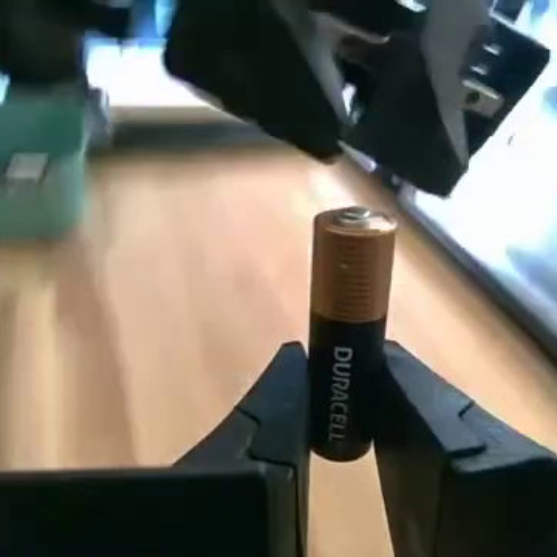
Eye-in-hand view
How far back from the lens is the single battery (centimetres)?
9.1 cm
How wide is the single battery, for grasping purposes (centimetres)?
1.4 cm
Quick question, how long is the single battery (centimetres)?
4.9 cm
